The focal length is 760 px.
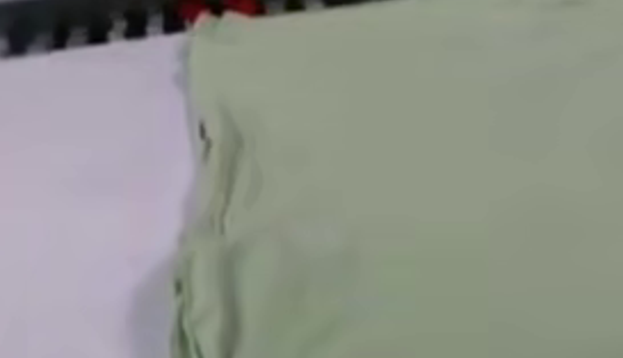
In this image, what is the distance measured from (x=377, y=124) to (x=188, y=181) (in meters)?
0.114

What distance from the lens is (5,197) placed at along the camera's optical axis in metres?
0.387

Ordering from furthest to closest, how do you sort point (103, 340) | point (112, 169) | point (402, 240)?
point (112, 169) → point (402, 240) → point (103, 340)

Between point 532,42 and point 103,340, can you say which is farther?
point 532,42

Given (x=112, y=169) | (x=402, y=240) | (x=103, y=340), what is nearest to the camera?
(x=103, y=340)

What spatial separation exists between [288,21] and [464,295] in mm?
308

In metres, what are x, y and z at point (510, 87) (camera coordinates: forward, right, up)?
(0.468, 0.114, 0.053)

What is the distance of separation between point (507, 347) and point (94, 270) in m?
0.175

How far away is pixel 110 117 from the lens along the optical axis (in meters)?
0.465

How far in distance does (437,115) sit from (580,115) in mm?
75

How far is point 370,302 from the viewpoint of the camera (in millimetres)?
309

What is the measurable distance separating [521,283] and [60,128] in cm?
28.7

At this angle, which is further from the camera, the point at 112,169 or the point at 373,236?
the point at 112,169

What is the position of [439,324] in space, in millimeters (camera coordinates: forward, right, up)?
(298, 48, -56)

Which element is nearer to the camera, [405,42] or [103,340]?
[103,340]

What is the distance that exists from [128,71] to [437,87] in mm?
212

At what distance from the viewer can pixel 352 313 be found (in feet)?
0.995

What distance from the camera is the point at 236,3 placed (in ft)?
4.384

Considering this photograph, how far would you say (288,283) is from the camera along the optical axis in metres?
0.317

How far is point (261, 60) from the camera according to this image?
51.2 cm

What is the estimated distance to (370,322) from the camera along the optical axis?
0.298 m

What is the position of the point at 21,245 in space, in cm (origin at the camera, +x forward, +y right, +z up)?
(34.8, -14.0, -3.2)

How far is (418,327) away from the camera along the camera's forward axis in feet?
0.974
